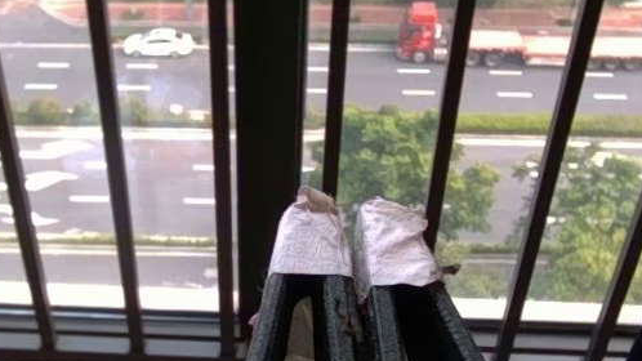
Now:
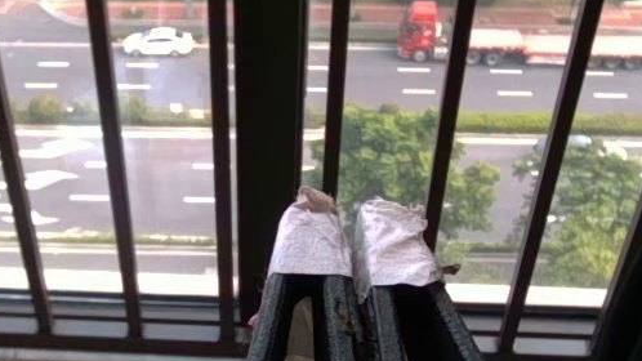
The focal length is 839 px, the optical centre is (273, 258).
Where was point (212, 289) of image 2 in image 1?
[212, 301]
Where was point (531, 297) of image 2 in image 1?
[527, 313]
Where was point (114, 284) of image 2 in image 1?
[116, 298]
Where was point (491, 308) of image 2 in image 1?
[488, 324]
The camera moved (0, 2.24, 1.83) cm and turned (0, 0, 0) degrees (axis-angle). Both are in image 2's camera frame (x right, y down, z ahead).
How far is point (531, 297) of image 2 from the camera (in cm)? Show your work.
In image 1: (527, 313)
Lens distortion: small
Corrected for the turn = (527, 313) rotated by (0, 0, 0) degrees = (527, 313)
Parallax in y = 313 - 297 = 16 px
Pixels from centre = 313 - 258 = 55 px
Depth = (focal length * move down - pixels from centre * move ahead) / parallax = (839 * 2.24 - 55 * 1.83) / 16 = (1879.36 - 100.65) / 16 = 1778.71 / 16 = 111.2 cm
